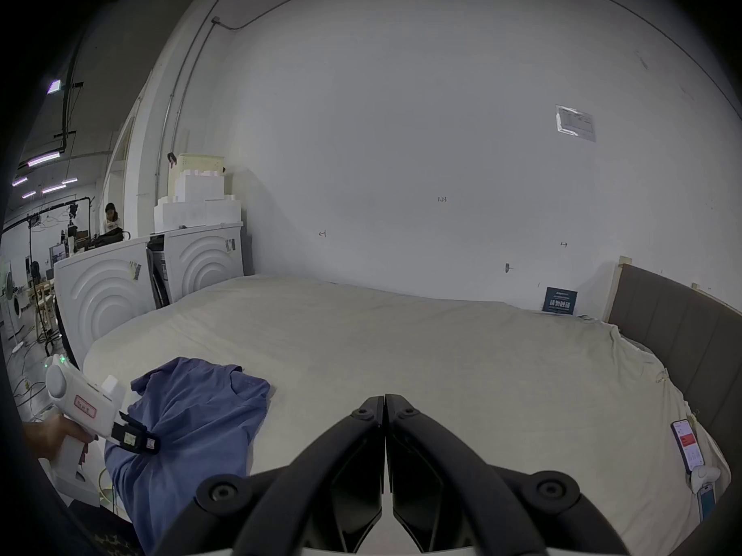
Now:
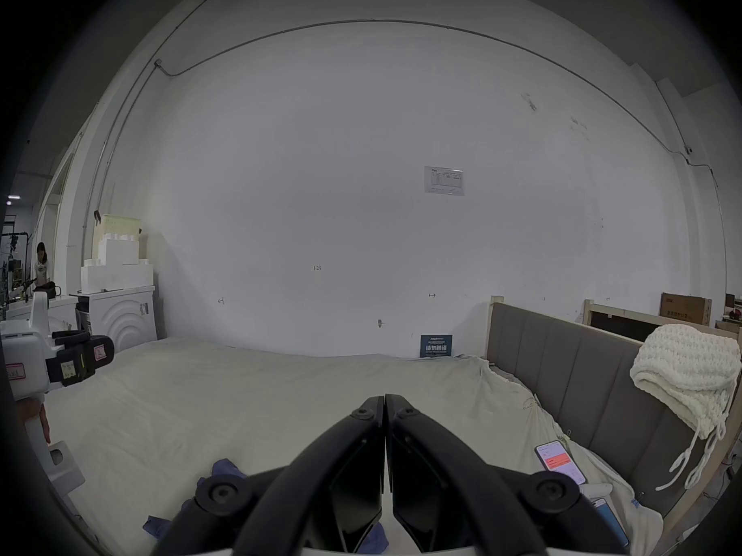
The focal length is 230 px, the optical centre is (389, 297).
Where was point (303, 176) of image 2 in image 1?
[420, 101]
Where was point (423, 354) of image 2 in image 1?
[547, 309]
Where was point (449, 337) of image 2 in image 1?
[574, 294]
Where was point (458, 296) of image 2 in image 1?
[589, 250]
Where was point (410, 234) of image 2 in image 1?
[545, 173]
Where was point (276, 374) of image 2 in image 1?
[396, 313]
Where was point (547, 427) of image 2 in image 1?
[678, 404]
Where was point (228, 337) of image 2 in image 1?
[328, 273]
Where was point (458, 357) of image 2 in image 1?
[581, 318]
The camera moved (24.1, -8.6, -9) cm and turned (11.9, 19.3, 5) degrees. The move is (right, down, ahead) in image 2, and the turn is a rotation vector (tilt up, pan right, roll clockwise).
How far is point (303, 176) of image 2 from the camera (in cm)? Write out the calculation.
In image 1: (420, 101)
Lens distortion: too large to triangulate
Depth by eye ≈ 112.9 cm
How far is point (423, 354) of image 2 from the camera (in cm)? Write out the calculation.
In image 1: (547, 309)
Lens distortion: too large to triangulate
Depth by eye ≈ 124.4 cm
